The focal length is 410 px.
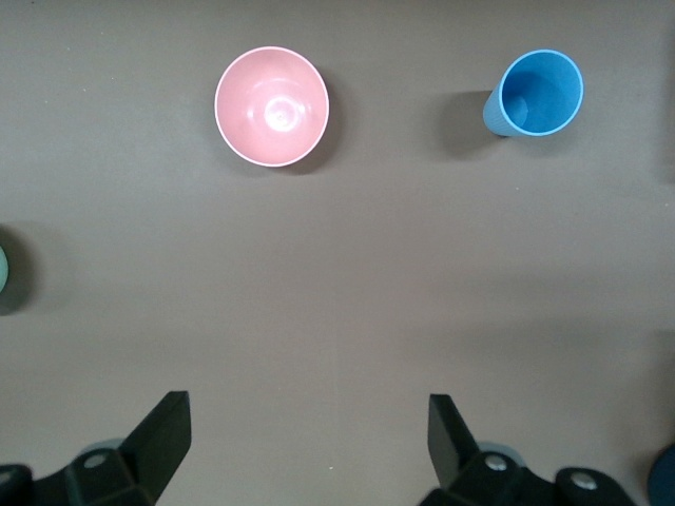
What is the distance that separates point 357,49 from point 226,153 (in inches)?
8.45

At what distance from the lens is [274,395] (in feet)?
1.93

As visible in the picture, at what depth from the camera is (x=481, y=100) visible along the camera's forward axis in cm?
51.0

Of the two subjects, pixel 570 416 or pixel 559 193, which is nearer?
pixel 559 193

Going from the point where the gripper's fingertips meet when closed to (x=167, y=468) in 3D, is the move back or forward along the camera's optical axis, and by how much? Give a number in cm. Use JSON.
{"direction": "back", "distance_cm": 3.4}

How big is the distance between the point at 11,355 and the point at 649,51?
3.152 ft

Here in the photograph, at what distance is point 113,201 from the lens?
1.842ft

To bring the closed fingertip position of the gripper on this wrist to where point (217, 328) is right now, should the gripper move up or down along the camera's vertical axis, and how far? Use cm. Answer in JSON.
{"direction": "down", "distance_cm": 4.5}

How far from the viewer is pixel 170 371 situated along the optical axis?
59.4 centimetres

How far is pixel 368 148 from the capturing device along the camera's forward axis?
528 mm

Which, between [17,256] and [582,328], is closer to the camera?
[582,328]

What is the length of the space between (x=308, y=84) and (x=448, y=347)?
1.271 ft

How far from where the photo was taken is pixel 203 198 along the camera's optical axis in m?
0.55

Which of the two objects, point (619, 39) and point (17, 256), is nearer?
point (619, 39)

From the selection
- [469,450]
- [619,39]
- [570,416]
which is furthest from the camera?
[570,416]

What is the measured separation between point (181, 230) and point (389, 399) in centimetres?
37.4

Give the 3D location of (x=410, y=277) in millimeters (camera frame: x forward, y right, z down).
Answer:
(549, 95, 31)

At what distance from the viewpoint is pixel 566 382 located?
21.91 inches

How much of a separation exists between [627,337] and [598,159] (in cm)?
24.1

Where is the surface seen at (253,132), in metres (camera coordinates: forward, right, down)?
(0.515, -0.109, -0.155)

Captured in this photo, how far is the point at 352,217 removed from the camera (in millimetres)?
543

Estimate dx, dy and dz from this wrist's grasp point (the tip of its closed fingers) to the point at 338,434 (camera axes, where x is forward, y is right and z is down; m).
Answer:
(0.428, 0.008, 0.202)

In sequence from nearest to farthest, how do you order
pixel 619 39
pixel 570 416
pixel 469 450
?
pixel 469 450 < pixel 619 39 < pixel 570 416

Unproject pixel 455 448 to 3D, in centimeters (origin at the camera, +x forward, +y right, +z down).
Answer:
(11.4, 3.2, 5.5)

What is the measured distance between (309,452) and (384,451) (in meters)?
0.11

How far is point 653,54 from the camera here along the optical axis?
48.8cm

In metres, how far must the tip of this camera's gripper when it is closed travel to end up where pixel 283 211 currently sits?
0.41
